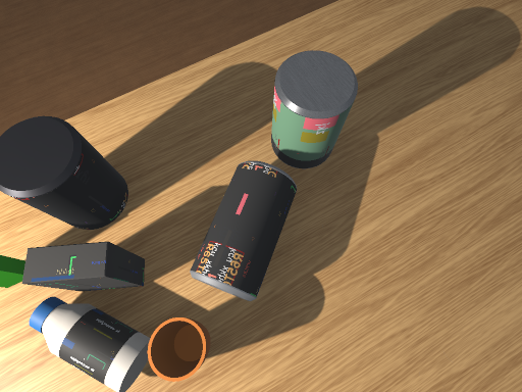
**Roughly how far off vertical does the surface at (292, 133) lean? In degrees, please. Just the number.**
0

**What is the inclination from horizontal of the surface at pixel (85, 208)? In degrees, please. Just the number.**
90

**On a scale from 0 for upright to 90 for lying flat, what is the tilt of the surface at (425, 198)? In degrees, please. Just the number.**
90

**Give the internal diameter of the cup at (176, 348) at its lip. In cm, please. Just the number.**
4.1

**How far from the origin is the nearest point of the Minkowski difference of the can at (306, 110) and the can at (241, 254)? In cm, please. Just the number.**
3.3

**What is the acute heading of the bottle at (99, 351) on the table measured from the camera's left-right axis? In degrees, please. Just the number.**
26

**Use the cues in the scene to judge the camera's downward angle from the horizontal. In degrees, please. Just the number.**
70

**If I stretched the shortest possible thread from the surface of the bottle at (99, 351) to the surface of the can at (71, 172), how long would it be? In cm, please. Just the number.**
6.9

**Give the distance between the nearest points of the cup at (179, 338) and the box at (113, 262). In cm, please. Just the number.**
5.1

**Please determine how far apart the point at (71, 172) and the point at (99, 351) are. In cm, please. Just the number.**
14.9

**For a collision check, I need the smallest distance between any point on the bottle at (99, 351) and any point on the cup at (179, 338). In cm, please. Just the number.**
1.0

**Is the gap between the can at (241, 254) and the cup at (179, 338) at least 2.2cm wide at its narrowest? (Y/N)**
Y

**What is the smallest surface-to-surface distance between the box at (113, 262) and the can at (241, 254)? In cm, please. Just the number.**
5.4

